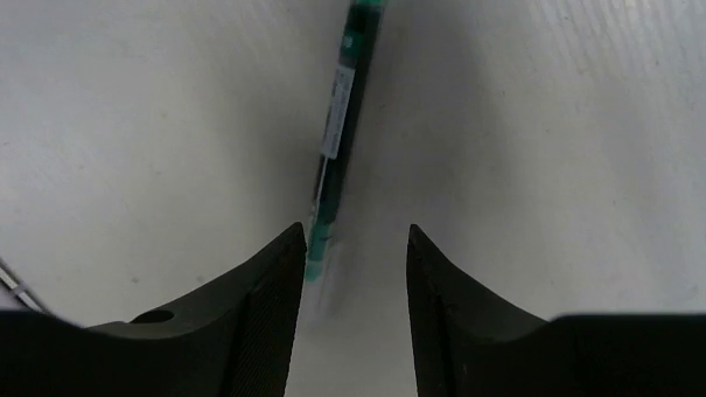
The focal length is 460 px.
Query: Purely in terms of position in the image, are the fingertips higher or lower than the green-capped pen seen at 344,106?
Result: Lower
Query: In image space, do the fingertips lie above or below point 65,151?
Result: Below
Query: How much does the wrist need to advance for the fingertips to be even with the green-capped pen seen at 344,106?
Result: About 0.025 meters
